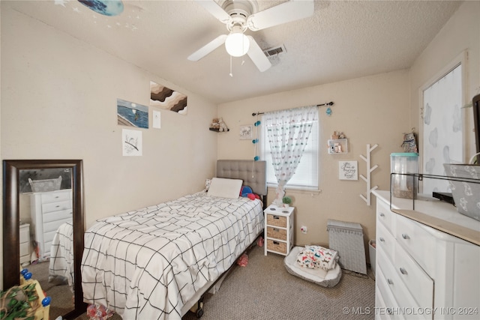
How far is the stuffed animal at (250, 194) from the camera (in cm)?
286.3
